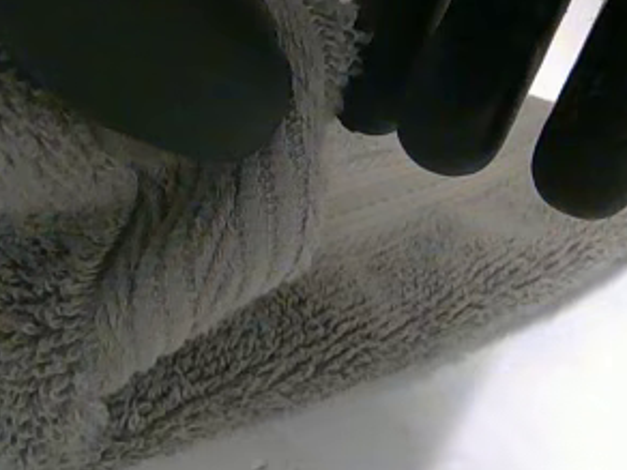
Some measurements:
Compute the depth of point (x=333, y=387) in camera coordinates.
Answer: approx. 18.8 cm
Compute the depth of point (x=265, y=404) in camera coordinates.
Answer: approx. 17.6 cm
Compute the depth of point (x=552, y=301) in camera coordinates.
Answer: approx. 25.9 cm
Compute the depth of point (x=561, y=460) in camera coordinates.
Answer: approx. 20.8 cm
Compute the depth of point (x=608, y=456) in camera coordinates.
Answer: approx. 21.8 cm
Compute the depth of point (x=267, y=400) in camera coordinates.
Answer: approx. 17.6 cm
